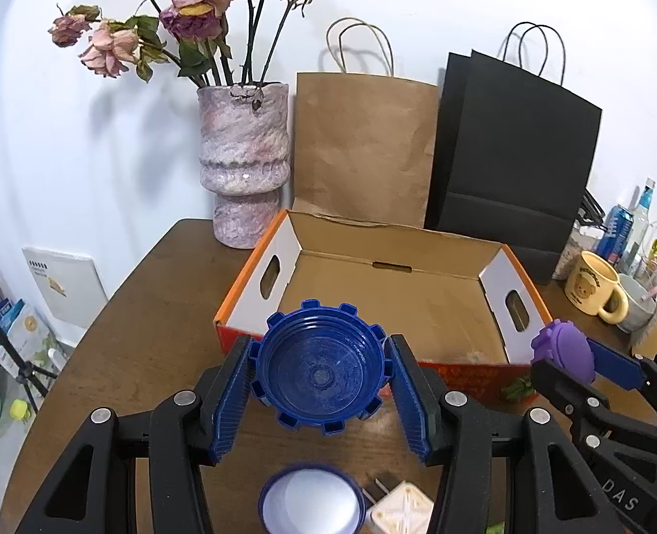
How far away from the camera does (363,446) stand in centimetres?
21.4

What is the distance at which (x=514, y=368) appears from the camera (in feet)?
0.68

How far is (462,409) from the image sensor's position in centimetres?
6.7

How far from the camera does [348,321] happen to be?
0.375ft

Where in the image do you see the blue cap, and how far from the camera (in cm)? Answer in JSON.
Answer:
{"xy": [319, 370], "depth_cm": 11.1}

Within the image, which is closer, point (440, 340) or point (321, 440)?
point (321, 440)

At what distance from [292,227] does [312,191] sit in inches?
2.67

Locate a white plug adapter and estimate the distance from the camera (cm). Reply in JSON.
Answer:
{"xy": [402, 513], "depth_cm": 14.2}

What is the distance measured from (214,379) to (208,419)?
0.02 metres

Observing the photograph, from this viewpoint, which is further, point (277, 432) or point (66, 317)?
point (66, 317)

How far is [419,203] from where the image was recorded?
0.42m

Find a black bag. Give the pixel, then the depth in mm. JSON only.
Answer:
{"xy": [516, 149], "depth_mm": 323}

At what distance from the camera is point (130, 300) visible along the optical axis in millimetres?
320

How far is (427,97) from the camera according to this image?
346 millimetres

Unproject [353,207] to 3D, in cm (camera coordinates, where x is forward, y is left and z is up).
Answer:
(42.9, -3.6, 8.6)

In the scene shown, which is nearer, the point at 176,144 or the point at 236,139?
the point at 236,139

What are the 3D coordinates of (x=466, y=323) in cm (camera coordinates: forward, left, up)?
(34.2, -17.2, -7.1)

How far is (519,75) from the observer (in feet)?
0.89

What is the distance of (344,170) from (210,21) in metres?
0.27

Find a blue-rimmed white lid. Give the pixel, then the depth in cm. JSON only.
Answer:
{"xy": [312, 508], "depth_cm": 14.4}

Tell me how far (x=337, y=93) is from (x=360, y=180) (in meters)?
0.13

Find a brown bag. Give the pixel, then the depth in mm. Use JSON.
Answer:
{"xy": [366, 149], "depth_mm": 387}
